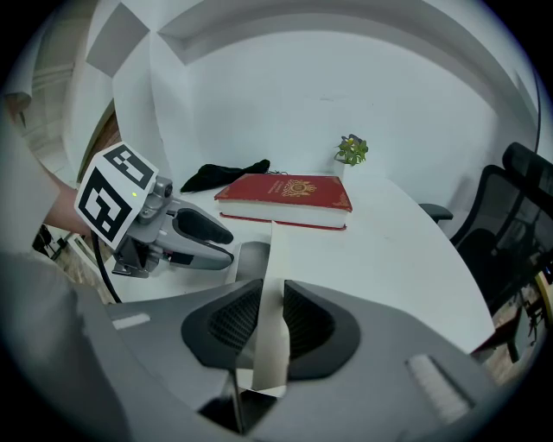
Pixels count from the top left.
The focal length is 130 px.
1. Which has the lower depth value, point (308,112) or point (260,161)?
Point (308,112).
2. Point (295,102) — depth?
36.1cm.
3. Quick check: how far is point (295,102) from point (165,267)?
58.0cm.
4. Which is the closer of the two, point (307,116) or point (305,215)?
Point (305,215).
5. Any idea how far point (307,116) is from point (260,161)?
24.5cm.
